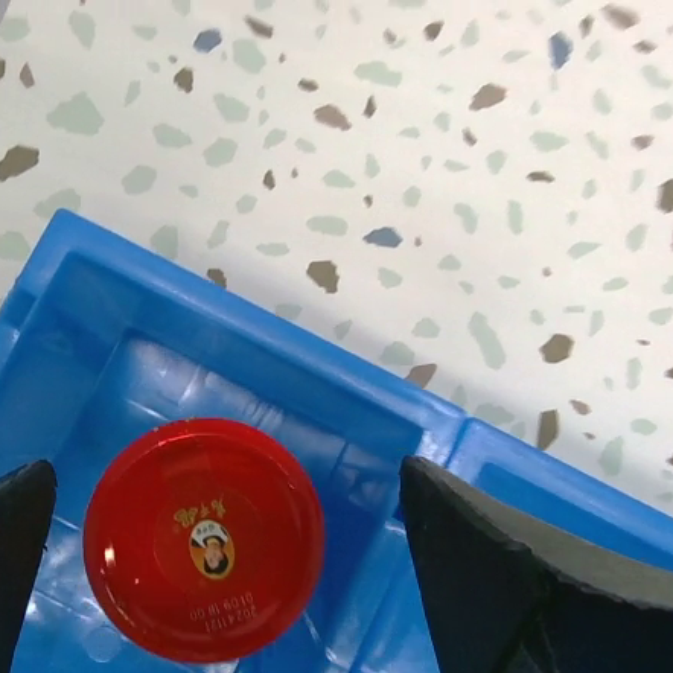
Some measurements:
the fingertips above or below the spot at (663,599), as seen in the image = above
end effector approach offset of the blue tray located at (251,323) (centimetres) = 6.1
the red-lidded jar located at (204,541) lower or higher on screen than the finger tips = lower
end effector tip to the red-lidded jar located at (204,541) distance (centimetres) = 2.6
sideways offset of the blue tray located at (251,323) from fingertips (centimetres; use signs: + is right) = 0.6
